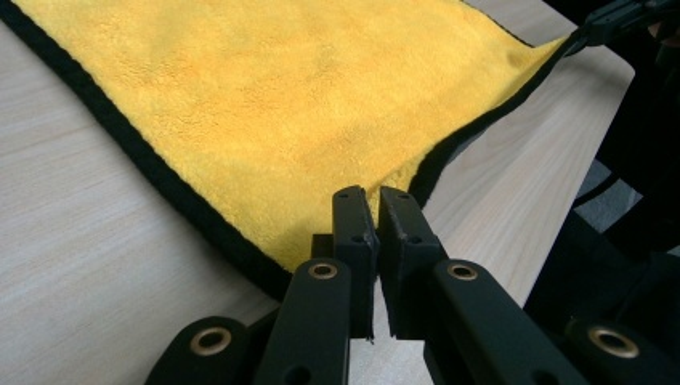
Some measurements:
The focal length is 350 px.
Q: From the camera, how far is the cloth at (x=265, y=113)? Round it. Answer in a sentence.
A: The cloth at (x=265, y=113) lies at roughly 0.19 m from the camera.
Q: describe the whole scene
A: A fuzzy yellow cloth with a black border is spread on a pale wood-grain table. The black jaws of the camera's own gripper are at its near corner, and another black device, possibly a second gripper, is at a corner on the upper right. Past the table edge on the right it's mostly dark, with a bit of grey floor showing.
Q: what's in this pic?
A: A yellow cloth with black edging lies on a light wood-grain table, with black gripper jaws at one of its corners.
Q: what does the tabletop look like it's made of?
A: Light wood or wood-look laminate
